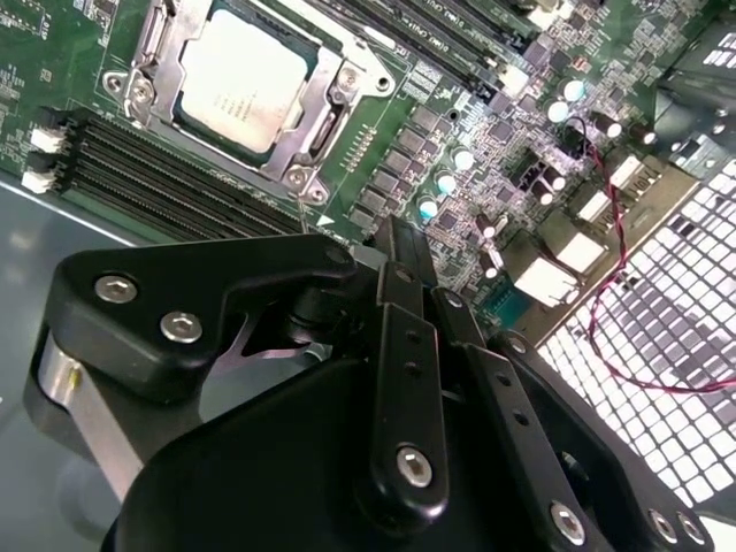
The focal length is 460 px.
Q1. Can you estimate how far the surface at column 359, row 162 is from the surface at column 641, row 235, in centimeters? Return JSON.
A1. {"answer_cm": 12.0}

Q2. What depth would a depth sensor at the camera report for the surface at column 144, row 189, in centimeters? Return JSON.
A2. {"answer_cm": 20.7}

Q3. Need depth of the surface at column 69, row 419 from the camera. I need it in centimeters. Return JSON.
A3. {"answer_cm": 7.9}

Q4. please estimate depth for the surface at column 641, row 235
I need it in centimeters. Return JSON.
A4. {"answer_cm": 18.1}

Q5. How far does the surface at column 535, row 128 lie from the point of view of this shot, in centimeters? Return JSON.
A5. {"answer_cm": 19.4}

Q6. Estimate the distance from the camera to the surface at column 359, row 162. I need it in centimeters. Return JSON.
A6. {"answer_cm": 20.2}

